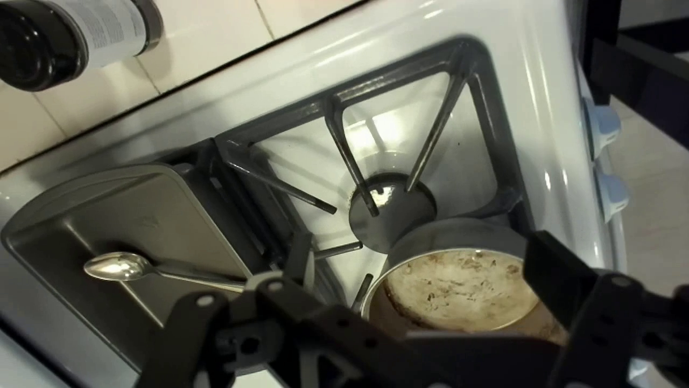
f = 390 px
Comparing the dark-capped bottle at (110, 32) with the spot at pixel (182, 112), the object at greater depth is the spot at pixel (182, 112).
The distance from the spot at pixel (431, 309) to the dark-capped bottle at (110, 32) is 33 centimetres.
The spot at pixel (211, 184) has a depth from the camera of 34 centimetres.
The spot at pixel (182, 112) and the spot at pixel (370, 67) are 17 centimetres apart.
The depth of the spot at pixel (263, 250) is 40 centimetres.
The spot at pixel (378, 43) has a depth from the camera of 28 centimetres.
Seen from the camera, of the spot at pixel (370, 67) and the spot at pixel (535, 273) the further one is the spot at pixel (370, 67).
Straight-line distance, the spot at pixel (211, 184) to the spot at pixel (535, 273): 27 centimetres.
